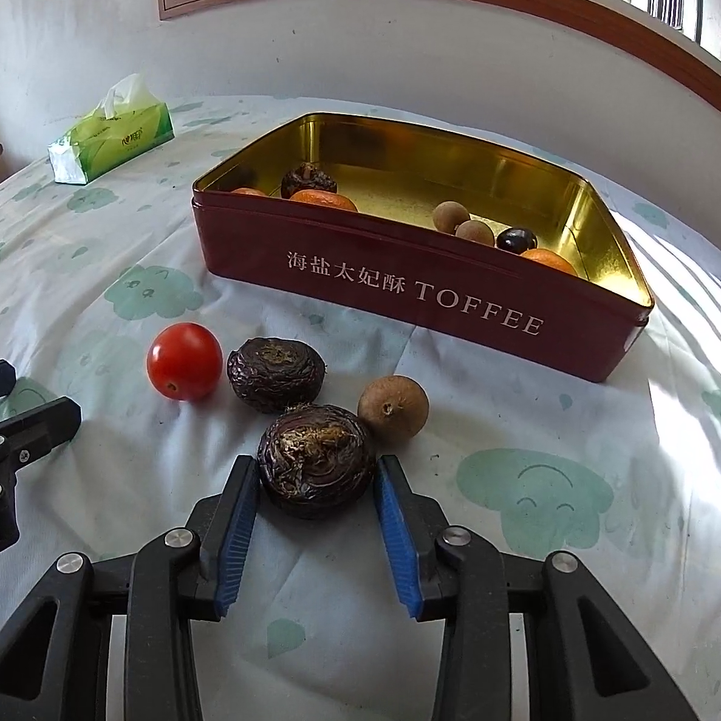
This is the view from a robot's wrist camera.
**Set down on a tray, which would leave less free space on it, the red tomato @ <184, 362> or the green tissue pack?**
the green tissue pack

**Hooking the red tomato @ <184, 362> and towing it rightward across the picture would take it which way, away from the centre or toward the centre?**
toward the centre

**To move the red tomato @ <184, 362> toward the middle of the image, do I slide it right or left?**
right

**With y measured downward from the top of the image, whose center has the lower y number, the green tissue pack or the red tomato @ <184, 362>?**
the green tissue pack

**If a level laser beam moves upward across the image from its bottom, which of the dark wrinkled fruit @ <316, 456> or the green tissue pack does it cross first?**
the dark wrinkled fruit

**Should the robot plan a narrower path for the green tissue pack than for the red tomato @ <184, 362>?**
no

